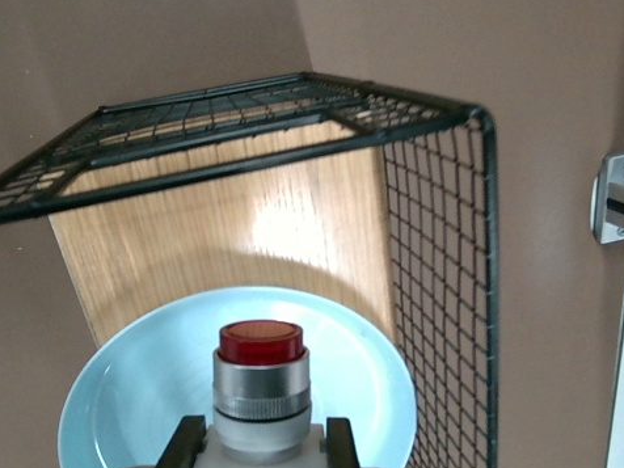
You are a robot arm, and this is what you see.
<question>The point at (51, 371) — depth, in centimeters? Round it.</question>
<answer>41 cm</answer>
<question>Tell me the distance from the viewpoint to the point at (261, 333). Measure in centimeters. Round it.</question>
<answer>14 cm</answer>
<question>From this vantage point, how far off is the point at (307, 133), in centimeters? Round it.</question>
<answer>22 cm</answer>
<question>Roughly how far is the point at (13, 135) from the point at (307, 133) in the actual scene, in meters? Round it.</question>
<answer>0.24 m</answer>
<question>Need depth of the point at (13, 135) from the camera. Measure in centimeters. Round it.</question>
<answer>35 cm</answer>
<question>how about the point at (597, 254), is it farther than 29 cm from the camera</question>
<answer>Yes</answer>
